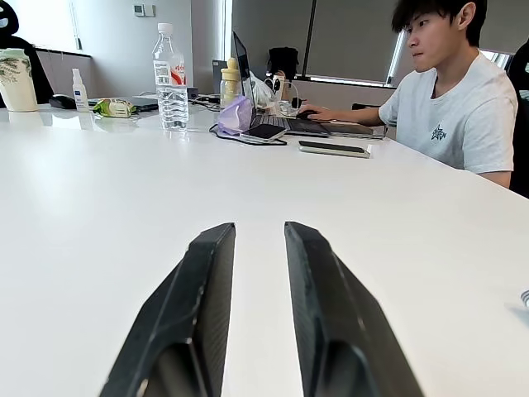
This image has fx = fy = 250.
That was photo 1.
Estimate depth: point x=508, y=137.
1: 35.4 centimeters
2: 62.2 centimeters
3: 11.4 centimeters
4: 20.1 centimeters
2
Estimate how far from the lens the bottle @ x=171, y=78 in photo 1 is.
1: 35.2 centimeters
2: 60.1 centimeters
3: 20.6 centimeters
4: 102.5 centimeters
2
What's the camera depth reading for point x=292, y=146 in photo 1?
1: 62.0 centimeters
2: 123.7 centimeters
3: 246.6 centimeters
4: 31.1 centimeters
1
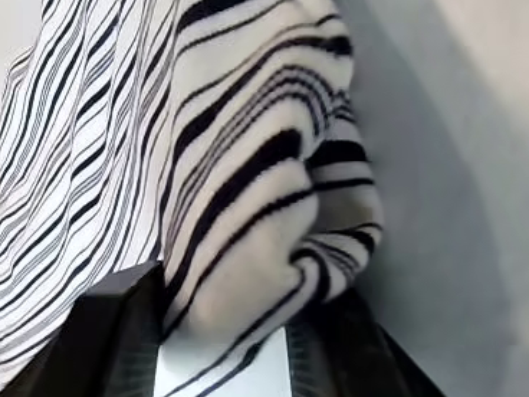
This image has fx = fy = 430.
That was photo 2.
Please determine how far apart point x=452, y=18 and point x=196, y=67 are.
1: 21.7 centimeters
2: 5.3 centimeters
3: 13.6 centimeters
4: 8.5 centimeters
2
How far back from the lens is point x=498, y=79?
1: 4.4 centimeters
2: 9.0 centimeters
2
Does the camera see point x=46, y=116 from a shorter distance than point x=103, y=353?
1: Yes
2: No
2
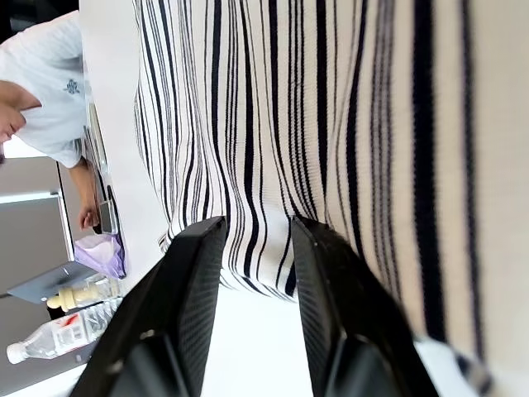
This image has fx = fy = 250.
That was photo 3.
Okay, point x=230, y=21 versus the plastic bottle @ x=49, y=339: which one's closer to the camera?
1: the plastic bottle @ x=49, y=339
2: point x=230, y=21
2
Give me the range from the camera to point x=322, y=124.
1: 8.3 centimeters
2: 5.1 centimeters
1
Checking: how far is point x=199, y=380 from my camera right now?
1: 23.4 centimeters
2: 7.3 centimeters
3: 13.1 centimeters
2
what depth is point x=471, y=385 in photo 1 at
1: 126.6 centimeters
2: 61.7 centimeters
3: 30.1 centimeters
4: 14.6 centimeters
4
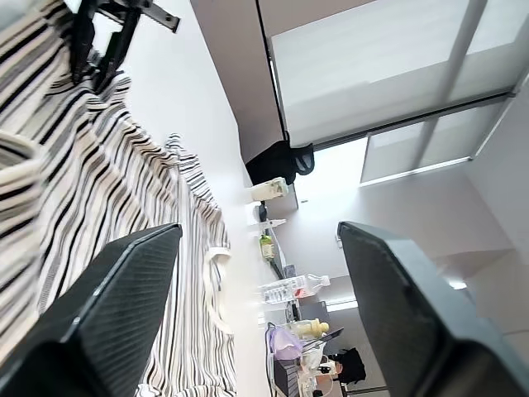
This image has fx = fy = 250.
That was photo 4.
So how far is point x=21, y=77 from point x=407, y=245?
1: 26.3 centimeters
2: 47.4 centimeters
1
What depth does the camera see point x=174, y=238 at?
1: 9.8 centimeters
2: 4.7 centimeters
1
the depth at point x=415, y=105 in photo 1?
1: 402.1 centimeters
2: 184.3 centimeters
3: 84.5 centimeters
3
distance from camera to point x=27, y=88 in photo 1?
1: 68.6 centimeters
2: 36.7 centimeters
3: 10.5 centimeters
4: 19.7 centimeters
1
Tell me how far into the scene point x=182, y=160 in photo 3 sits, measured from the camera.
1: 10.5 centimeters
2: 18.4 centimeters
2
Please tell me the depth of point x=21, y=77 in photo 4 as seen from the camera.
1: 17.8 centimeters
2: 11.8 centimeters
1
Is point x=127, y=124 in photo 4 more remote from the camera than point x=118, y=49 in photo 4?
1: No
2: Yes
2
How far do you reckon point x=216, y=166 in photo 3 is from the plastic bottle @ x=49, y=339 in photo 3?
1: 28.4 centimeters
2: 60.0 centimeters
2
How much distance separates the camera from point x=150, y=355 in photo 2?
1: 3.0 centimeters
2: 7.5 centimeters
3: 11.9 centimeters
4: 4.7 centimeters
2
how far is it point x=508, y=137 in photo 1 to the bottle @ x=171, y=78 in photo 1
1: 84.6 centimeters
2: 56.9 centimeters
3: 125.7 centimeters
1
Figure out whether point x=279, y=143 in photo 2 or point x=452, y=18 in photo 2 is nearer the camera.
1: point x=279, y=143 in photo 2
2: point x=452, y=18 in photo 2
1
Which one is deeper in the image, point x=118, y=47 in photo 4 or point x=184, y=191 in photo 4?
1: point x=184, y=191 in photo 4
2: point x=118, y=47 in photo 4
1
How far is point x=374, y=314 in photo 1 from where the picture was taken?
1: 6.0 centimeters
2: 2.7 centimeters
1
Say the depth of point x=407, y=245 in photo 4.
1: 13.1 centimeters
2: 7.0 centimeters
2
